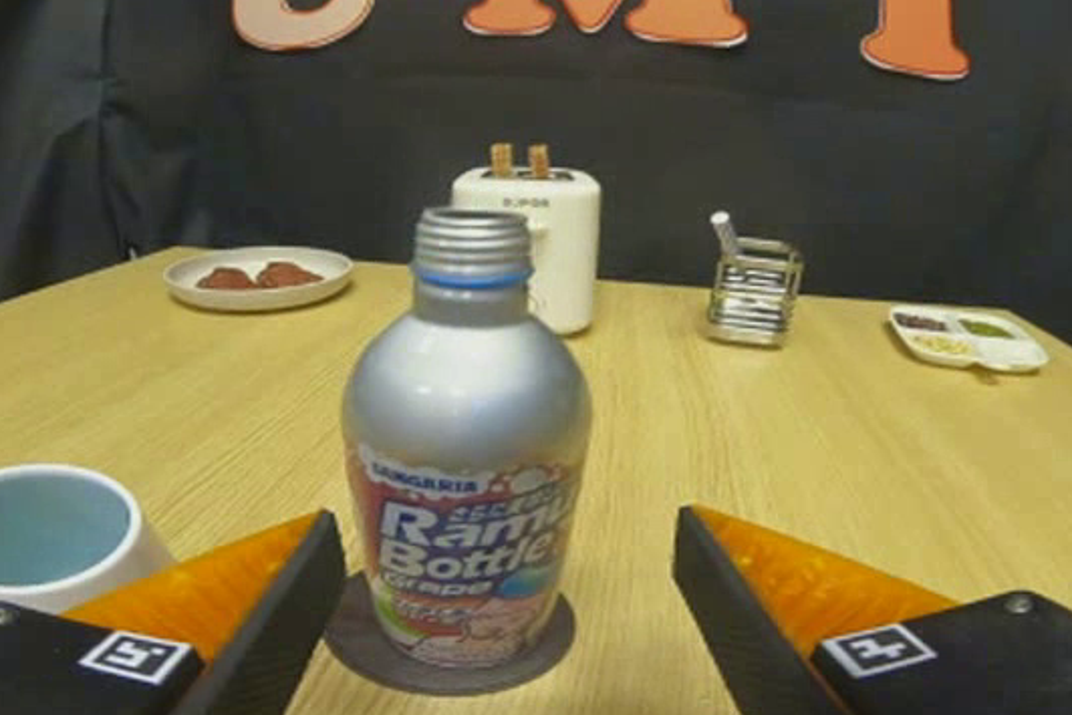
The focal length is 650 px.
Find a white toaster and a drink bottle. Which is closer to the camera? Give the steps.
White toaster: pixel (553, 242), depth ≈ 56.0 cm
Drink bottle: pixel (466, 470), depth ≈ 15.2 cm
Comparison: 15.2 < 56.0
Closer: drink bottle
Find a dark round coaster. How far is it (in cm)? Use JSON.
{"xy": [371, 653], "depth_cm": 20.0}
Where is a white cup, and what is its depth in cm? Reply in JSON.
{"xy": [37, 536], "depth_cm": 15.9}
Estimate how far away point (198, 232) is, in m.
1.024
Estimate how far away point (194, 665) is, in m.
0.073
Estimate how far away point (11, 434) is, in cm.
33.1
